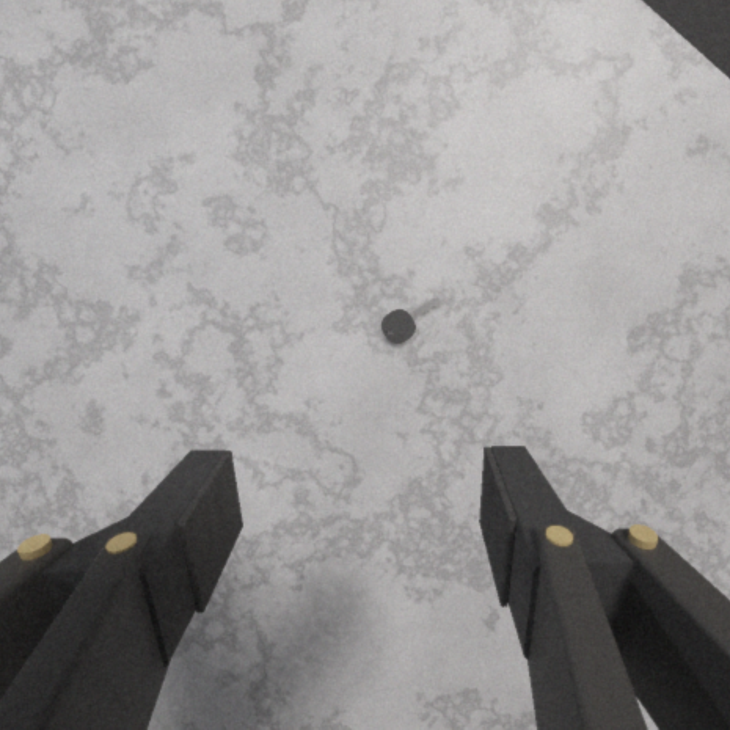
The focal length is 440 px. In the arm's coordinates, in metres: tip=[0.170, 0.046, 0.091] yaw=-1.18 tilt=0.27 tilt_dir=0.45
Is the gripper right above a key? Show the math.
Key: at (404, 322)
Going straight down, the gripper lands at: (386, 384)
Offset right in the image ≈ 0.012 m
Offset up in the image ≈ 0.042 m
Image right, in the arm's axes = (cos(yaw), sin(yaw)) = (cos(-1.18), sin(-1.18)) = (0.381, -0.925)
Image up, in the arm's axes = (-sin(yaw), cos(yaw)) = (0.925, 0.381)
Move = offset right × image right + offset up × image up = 0.012 × (0.381, -0.925) + 0.042 × (0.925, 0.381) = (0.043, 0.005) m
Goal = tip + move = (0.170, 0.046) + (0.043, 0.005) = (0.213, 0.051) m
Length of the move = √(0.043² + 0.005²) = 0.043 m
Lined up (within 0.02 m)? 0.043 ≥ 0.02, so no
